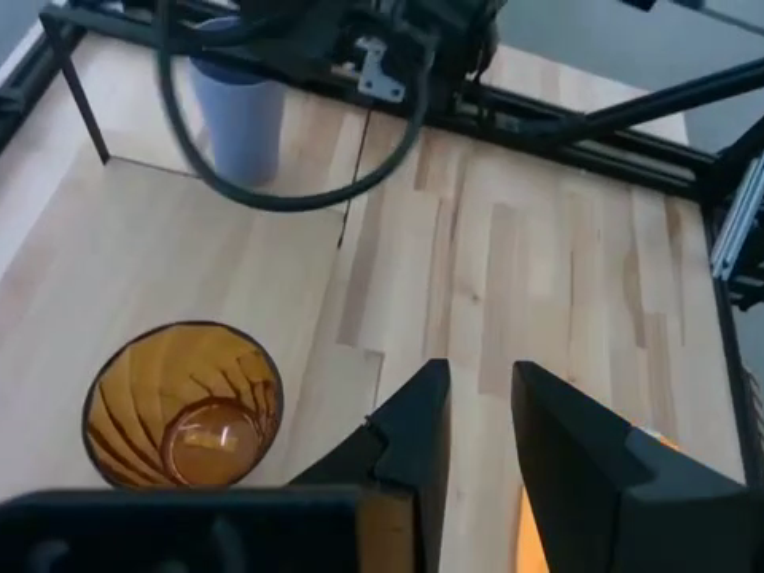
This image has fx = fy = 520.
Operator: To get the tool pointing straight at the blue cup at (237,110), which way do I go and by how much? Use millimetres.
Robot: 170 mm left, then 52 mm up
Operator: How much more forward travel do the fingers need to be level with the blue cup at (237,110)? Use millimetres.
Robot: 339 mm
